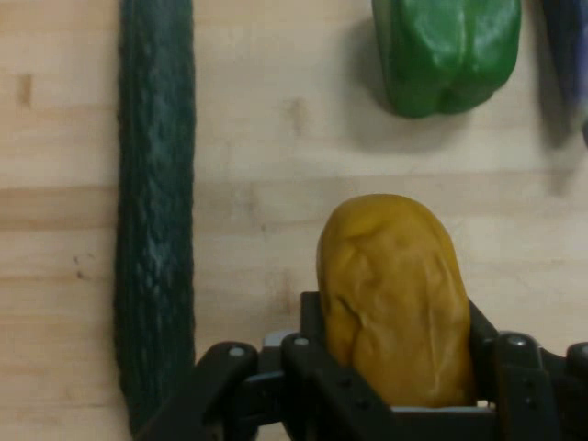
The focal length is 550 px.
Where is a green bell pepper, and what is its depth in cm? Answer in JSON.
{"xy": [446, 50], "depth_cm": 24.2}
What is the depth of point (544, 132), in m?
0.293
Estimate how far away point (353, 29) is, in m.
0.315
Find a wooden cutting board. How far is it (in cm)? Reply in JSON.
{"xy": [276, 202], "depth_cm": 28.8}
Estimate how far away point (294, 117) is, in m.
0.301
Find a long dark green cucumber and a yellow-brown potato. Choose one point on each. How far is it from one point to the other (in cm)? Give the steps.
Long dark green cucumber: at (155, 229), depth ~ 25.2 cm
Yellow-brown potato: at (395, 294), depth ~ 14.9 cm
Difference across the image ~ 9.1 cm
Depth difference = 25.2 - 14.9 = 10.3 cm
Total distance = sqrt(difference across the image**2 + depth difference**2) = sqrt(9.1**2 + 10.3**2) = 13.7 cm
